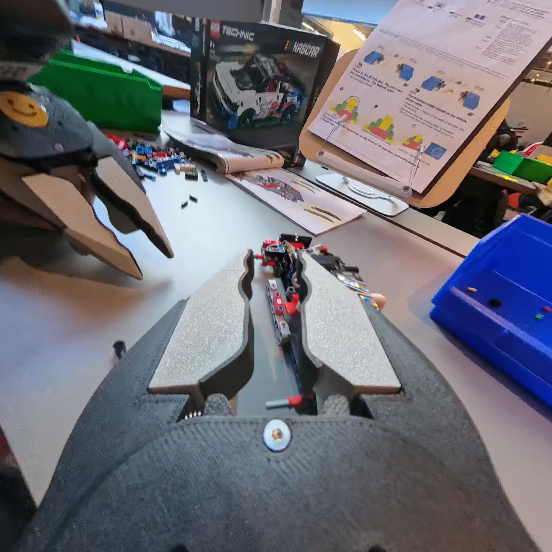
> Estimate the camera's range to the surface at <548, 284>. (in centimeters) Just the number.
38.1
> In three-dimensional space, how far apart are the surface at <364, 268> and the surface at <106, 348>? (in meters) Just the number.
0.312
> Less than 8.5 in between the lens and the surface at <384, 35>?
no
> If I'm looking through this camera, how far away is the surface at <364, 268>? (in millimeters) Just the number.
339
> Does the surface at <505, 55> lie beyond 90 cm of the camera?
no
